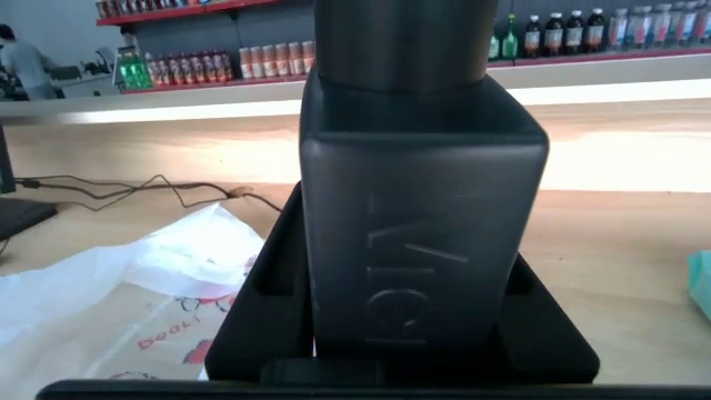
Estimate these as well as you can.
From where this photo was taken, how far away is point (651,33)?
[A] 285 mm
[B] 1393 mm
[C] 484 mm
[D] 821 mm
[B] 1393 mm

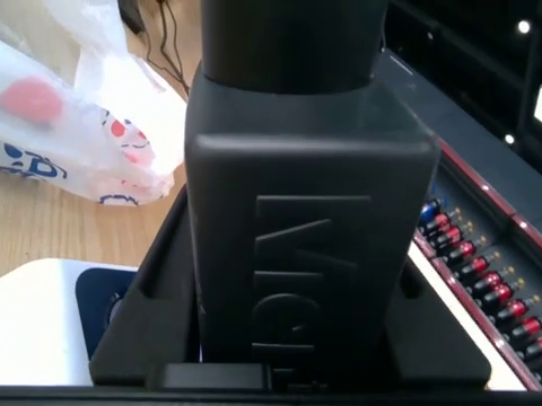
From where this photo was taken, how far away is point (499,270)?
[A] 2030 mm
[B] 1221 mm
[A] 2030 mm

